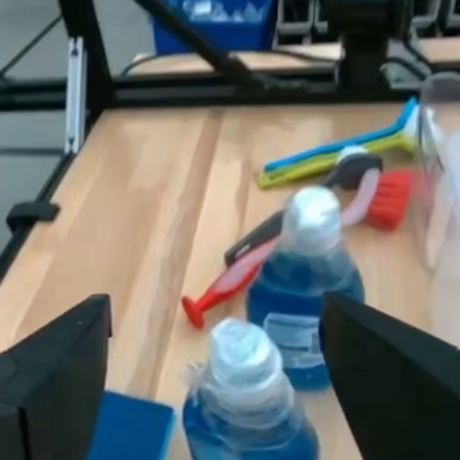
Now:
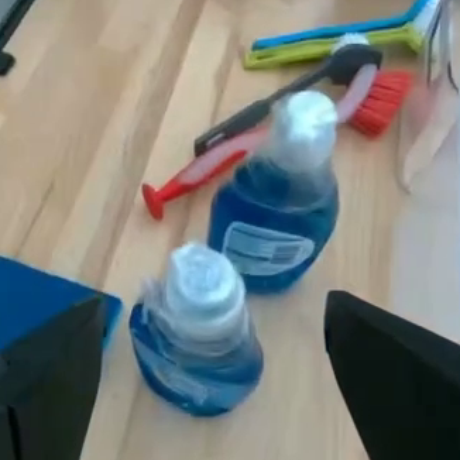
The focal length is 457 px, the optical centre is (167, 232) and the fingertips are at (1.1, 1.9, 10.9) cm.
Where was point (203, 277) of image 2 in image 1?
[241, 343]
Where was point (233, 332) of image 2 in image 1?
[278, 402]
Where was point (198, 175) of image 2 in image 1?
[231, 283]
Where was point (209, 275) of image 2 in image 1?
[246, 342]
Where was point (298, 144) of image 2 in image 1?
[309, 230]
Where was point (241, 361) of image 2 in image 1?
[293, 435]
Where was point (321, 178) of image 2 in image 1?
[337, 260]
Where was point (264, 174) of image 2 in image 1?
[287, 263]
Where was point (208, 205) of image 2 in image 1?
[243, 304]
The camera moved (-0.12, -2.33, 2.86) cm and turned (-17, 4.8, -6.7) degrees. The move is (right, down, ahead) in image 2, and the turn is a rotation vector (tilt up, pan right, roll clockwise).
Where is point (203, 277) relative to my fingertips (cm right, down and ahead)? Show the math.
In image 1: (241, 343)
Lens distortion: small
Corrected for the turn = (241, 343) rotated by (17, -4.8, 6.7) degrees = (195, 210)
Shift in y = 210 − 277 = -67 px
Pixels from centre = 210 − 232 = -22 px
Depth = (focal length × move down − pixels from centre × move ahead) / shift = (457 × (-2.33) − (-22) × 2.86) / (-67) = (-1064.81 − (-62.92)) / (-67) = -1001.89 / (-67) = 15.0 cm
Right of the camera = (x − centre x) × depth / focal length = (203 − 167) × 15.0 / 457 = 1.2 cm
Down from the camera = (y − centre y) × depth / focal length = (277 − 232) × 15.0 / 457 = 1.5 cm
From the fingertips = (right, down, depth) − fingertips = (1.2, 1.5, 15.0) − (1.1, 1.9, 10.9) = (0.1, -0.4, 4.1) cm
Would the fingertips close on that exact spot? no
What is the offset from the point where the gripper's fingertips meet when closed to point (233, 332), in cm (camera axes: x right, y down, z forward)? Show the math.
In image 1: (278, 402)
Lens distortion: small
Corrected for the turn = (278, 402) rotated by (17, -4.8, 6.7) degrees = (221, 267)
Shift in y = 267 − 332 = -65 px
Pixels from centre = 267 − 232 = 35 px
Depth = (focal length × move down − pixels from centre × move ahead) / shift = (457 × (-2.33) − 35 × 2.86) / (-65) = (-1064.81 − 100.1) / (-65) = -1164.91 / (-65) = 17.9 cm
Right of the camera = (x − centre x) × depth / focal length = (233 − 167) × 17.9 / 457 = 2.6 cm
Down from the camera = (y − centre y) × depth / focal length = (332 − 232) × 17.9 / 457 = 3.9 cm
From the fingertips = (right, down, depth) − fingertips = (2.6, 3.9, 17.9) − (1.1, 1.9, 10.9) = (1.5, 2.0, 7.0) cm
Would the fingertips close on that exact spot? no
